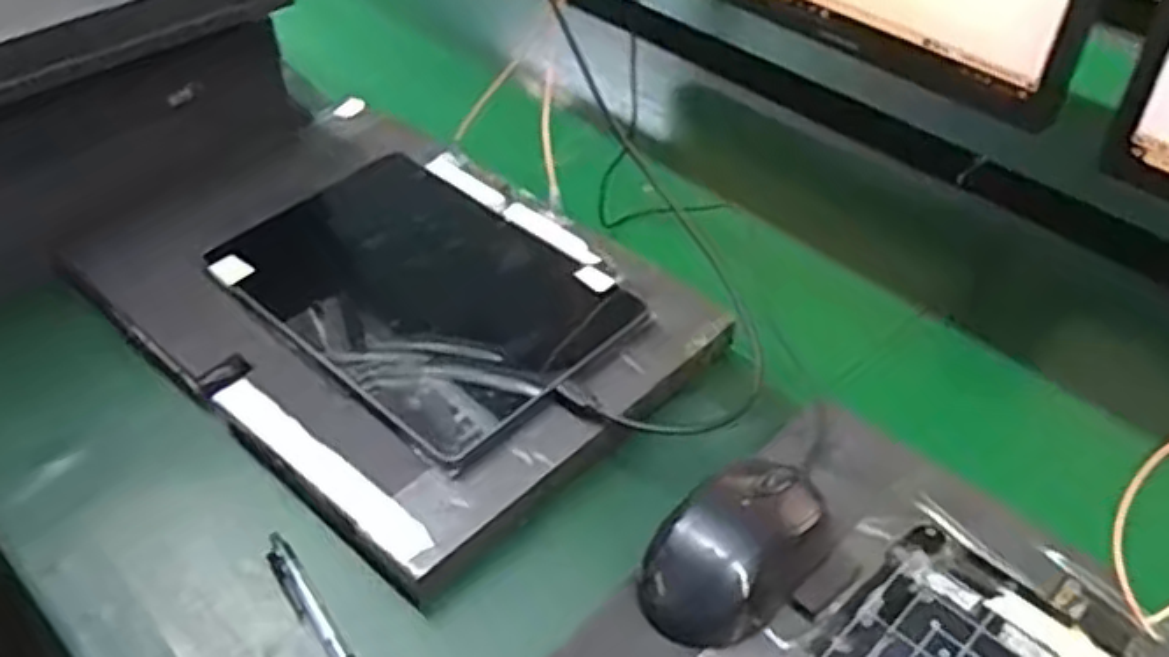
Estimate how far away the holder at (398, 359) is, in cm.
67.1
